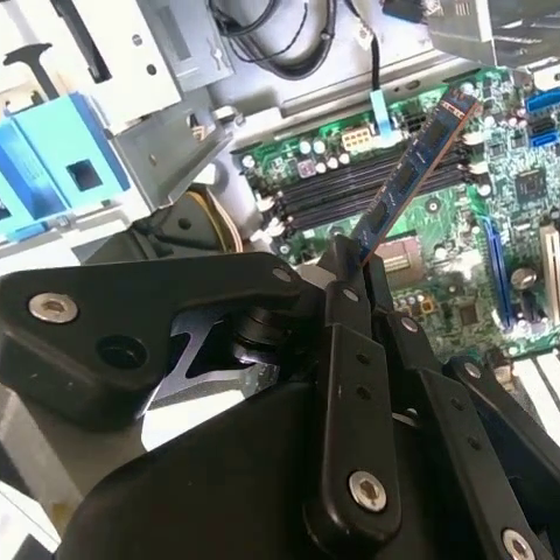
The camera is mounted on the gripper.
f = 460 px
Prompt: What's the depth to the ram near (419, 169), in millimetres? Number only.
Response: 140

